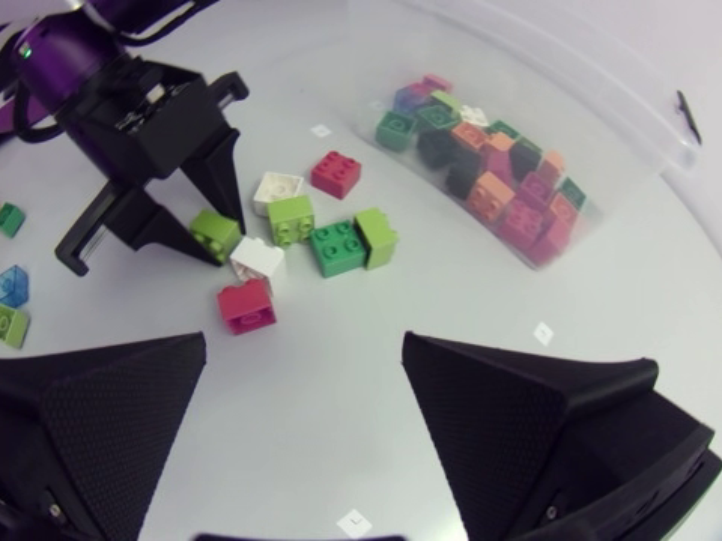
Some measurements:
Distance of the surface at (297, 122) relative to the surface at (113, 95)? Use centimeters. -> 23.4 cm.
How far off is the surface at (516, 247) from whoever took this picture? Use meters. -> 0.271 m.
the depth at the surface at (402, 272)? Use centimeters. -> 25.7 cm.
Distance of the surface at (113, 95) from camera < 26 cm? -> Yes.
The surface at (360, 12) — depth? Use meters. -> 0.206 m.
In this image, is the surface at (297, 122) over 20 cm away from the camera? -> Yes.
